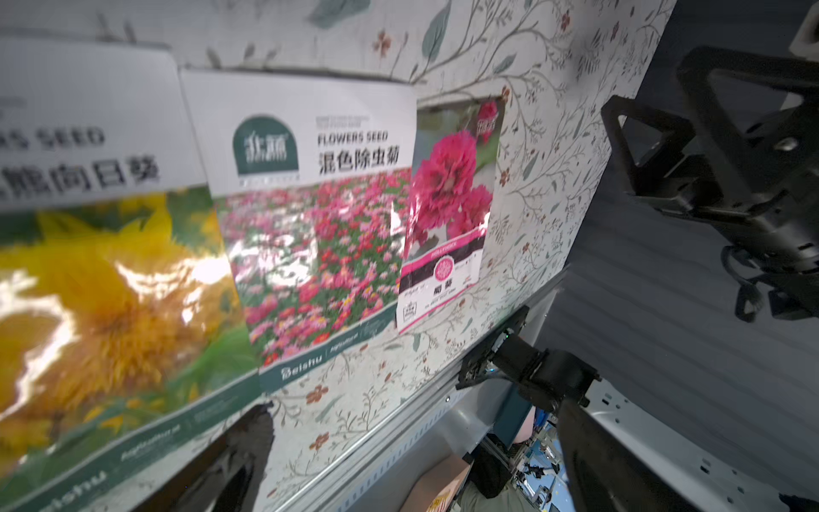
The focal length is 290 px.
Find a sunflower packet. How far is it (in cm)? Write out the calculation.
Position in the image: (129, 356)
Edges: (131, 45), (131, 474)
Apparent size = 474 - 45 = 429 px
Actual size ≈ 18.2 cm
Distance = focal length · actual size / apparent size = 290 · 18.2 / 429 = 12.3 cm
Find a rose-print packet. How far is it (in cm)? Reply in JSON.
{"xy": [459, 129], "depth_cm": 20.1}
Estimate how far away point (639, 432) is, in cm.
37.8
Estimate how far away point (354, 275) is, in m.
0.196
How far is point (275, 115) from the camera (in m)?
0.122
